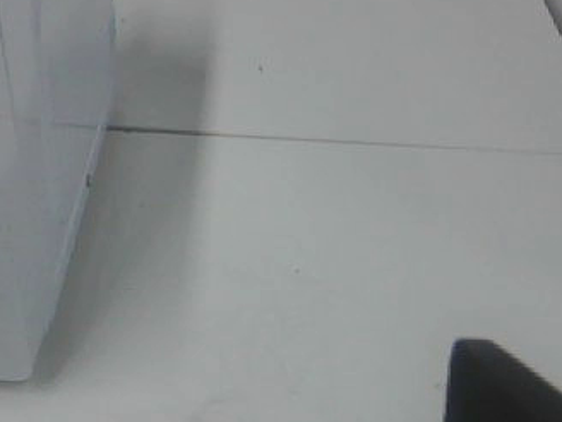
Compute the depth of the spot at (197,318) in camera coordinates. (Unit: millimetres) 519
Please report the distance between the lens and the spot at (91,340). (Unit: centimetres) 49.8
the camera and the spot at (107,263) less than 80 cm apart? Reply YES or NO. YES
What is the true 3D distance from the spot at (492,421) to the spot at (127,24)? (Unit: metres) 0.705
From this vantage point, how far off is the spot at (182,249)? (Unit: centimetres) 56.0
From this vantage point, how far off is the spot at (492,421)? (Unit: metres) 0.111
